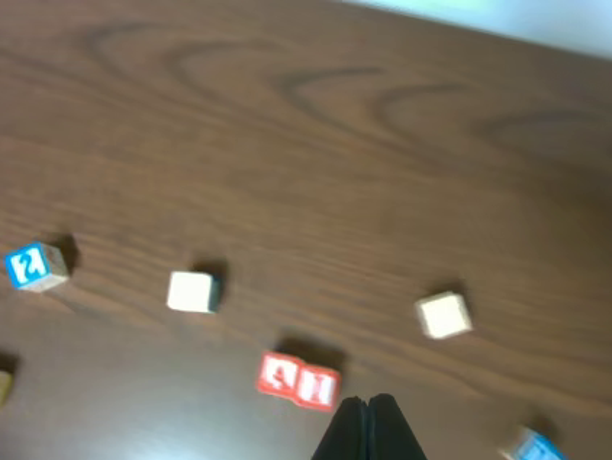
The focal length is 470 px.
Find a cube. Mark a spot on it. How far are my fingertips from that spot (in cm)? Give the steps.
Where the fingertips would meet: pixel (360, 432), depth ≈ 9.5 cm
Cube: pixel (35, 263), depth ≈ 38.2 cm
Forward = object depth − fingertip depth = 38.2 − 9.5 = 28.7 cm
Right of the fingertips ≈ -26.6 cm
Down from the fingertips ≈ -3.1 cm
Distance = √(forward² + right² + down²) = √(28.7² + (-26.6)² + (-3.1)²) = 39.3 cm
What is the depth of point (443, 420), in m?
0.405
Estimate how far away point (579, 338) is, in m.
0.422
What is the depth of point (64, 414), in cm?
39.2
